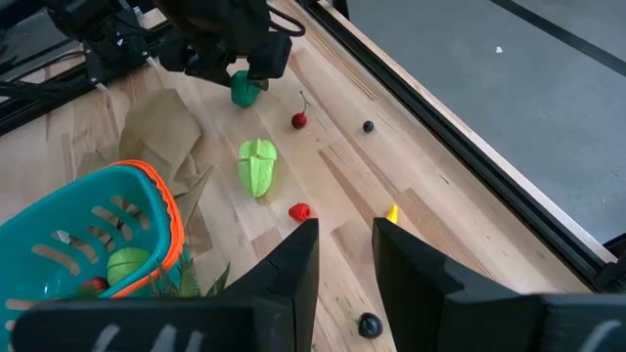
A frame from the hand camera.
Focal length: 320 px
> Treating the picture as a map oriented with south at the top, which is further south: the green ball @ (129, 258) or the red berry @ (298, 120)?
the red berry
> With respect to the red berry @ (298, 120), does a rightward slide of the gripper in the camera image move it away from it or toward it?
away from it
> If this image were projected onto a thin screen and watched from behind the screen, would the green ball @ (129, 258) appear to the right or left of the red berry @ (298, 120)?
right
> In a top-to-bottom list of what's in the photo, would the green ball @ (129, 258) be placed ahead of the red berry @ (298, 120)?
no
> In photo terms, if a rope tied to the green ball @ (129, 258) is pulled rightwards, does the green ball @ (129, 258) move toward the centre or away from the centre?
toward the centre
